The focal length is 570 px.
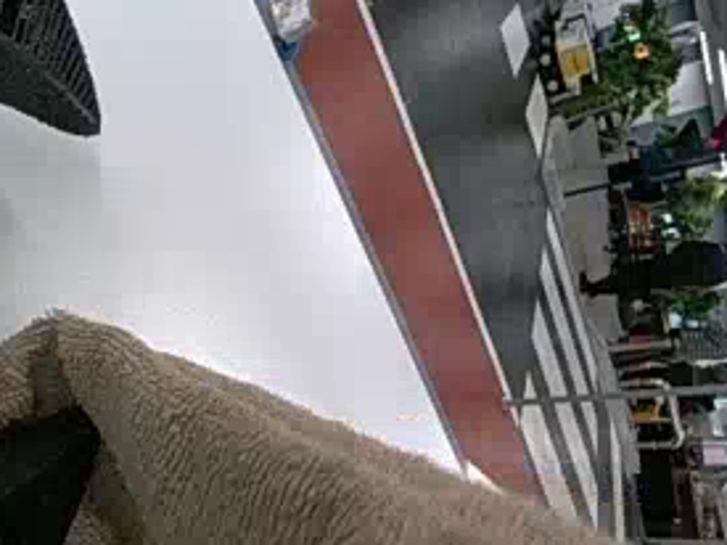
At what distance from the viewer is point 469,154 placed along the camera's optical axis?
12.262 ft

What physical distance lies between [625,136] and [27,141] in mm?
8810

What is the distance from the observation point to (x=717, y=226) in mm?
7996

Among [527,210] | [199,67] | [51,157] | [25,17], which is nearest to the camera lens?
[25,17]

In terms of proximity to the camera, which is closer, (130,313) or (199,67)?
(130,313)

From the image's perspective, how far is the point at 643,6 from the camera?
8157mm

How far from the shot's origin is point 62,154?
0.635 feet

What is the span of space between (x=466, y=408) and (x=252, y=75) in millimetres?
3002

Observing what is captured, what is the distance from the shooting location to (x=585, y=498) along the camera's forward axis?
4.895 metres

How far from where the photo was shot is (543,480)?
380.1cm

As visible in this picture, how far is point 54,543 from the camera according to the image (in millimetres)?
144

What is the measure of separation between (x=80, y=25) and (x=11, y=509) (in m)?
0.173

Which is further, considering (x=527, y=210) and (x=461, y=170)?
(x=527, y=210)

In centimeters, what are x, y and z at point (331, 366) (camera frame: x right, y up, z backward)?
(-1.9, -5.3, -32.6)

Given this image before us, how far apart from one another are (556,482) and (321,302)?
14.023 ft

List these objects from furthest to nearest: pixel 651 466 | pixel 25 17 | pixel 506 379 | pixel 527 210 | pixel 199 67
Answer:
pixel 651 466 → pixel 527 210 → pixel 506 379 → pixel 199 67 → pixel 25 17

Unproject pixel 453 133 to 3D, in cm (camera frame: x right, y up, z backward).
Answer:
(53.6, 84.4, -351.8)

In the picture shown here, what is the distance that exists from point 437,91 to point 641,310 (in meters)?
4.759

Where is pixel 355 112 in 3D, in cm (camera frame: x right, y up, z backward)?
(-4.2, 72.1, -257.8)

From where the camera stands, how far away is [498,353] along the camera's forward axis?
345.8 centimetres

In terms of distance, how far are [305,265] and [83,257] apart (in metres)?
0.143

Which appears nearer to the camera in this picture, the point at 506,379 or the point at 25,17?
the point at 25,17

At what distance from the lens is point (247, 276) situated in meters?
0.273
